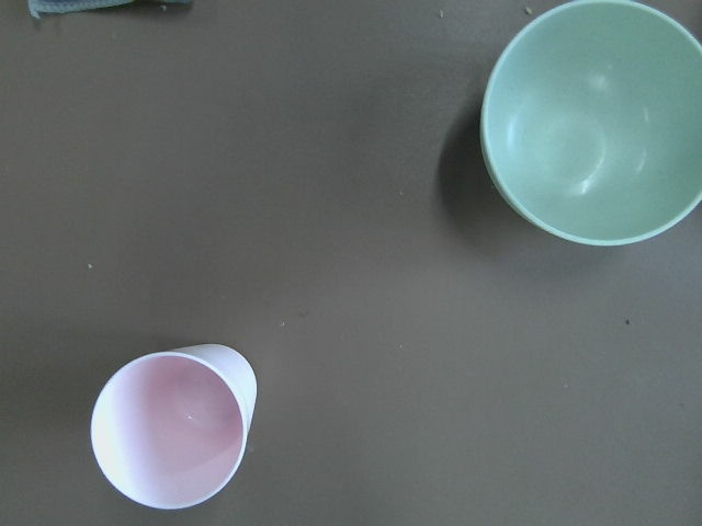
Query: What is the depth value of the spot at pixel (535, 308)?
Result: roughly 330 mm
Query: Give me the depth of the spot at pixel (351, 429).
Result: roughly 330 mm
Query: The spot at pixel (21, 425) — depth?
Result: roughly 330 mm
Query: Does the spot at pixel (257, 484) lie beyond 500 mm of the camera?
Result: no
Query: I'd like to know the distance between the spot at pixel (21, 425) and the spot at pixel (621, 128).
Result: roughly 427 mm
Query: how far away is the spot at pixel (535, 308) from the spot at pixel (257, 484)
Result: roughly 215 mm
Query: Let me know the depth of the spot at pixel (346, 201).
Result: roughly 330 mm
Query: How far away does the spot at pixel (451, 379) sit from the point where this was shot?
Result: roughly 330 mm
